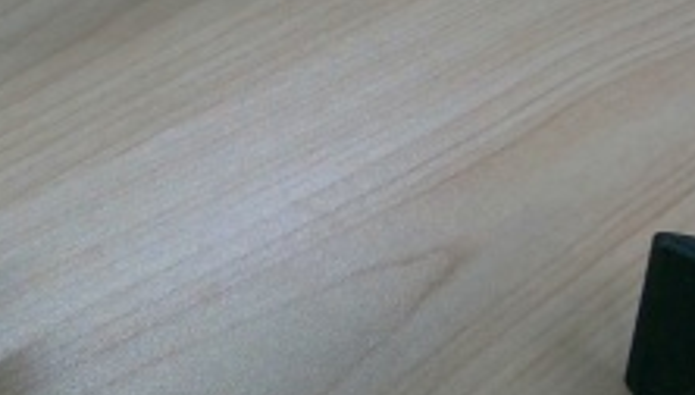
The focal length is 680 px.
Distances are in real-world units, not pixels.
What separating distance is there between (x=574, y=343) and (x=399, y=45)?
43mm

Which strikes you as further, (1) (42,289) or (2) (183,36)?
(2) (183,36)

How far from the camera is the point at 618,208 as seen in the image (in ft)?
0.255

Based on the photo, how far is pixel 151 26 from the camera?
8.7cm

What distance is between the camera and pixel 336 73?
0.281 ft

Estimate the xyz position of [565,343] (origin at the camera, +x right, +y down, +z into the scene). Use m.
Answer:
(0.020, 0.014, 0.067)

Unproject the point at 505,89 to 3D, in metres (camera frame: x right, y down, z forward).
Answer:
(0.019, -0.013, 0.087)

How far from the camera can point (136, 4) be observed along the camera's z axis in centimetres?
9.0

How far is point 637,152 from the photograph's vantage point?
83 millimetres

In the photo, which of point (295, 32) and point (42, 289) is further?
point (295, 32)

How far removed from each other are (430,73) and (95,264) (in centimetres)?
4.7

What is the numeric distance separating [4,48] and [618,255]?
0.248 feet

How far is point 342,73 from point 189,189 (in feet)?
0.085

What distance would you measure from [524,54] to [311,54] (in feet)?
0.090

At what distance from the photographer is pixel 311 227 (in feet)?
0.233

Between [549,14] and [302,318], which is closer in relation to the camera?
[302,318]

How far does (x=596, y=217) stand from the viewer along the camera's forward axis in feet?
0.251

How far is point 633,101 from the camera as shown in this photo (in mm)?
88

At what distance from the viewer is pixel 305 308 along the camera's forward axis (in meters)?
0.065

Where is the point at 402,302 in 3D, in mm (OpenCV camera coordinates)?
(5, 10, 67)

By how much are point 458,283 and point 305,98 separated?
0.029m
